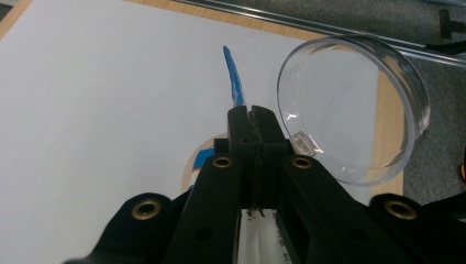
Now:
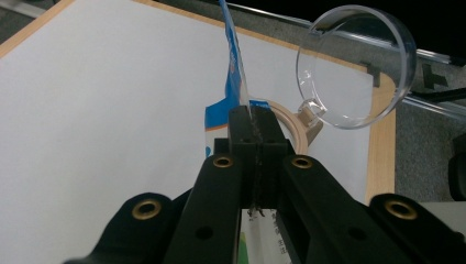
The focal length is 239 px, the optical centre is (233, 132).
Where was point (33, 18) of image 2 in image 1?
[10, 6]
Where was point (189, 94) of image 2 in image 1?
[173, 104]
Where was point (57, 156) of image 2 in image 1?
[41, 193]
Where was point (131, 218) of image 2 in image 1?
on the gripper
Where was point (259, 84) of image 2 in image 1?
[251, 82]
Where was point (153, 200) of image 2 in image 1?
on the gripper
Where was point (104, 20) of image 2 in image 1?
[70, 22]
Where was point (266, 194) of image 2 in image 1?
on the gripper
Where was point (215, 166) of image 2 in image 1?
on the gripper
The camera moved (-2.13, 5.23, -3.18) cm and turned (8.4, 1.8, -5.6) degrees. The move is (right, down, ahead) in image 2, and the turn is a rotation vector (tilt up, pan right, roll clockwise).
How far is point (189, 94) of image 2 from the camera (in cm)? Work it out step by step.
Match in image 1: (173, 104)
Lens distortion: small
Without the rotation = (173, 104) rotated by (-8.4, -1.8, 5.6) degrees = (167, 133)
Disparity in y = 133 − 94 = 39 px
Pixels from centre = 133 − 132 = 1 px
Depth = (focal length × move down − pixels from centre × move ahead) / disparity = (239 × 5.23 − 1 × (-3.18)) / 39 = (1249.97 − (-3.18)) / 39 = 1253.15 / 39 = 32.1 cm
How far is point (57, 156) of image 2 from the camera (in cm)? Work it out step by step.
Match in image 1: (41, 193)
Lens distortion: small
Without the rotation = (41, 193) rotated by (-8.4, -1.8, 5.6) degrees = (12, 213)
Disparity in y = 213 − 156 = 57 px
Pixels from centre = 213 − 132 = 81 px
Depth = (focal length × move down − pixels from centre × move ahead) / disparity = (239 × 5.23 − 81 × (-3.18)) / 57 = (1249.97 − (-257.58)) / 57 = 1507.55 / 57 = 26.4 cm
